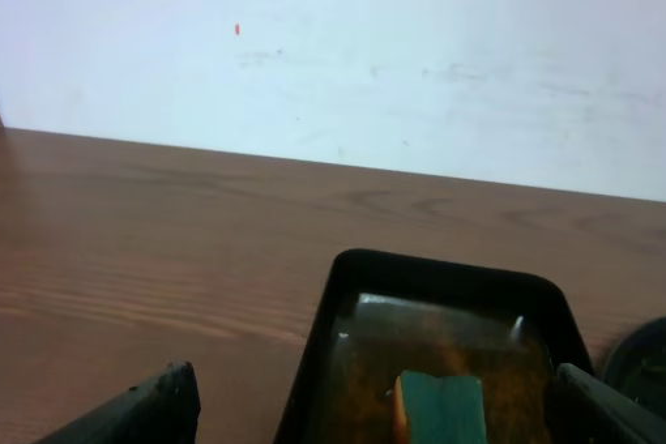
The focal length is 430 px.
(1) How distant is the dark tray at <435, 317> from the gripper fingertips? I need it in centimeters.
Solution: 26.9 centimetres.
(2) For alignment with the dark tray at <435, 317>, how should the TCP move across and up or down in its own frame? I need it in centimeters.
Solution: Right: 5.3 centimetres, down: 14.6 centimetres.
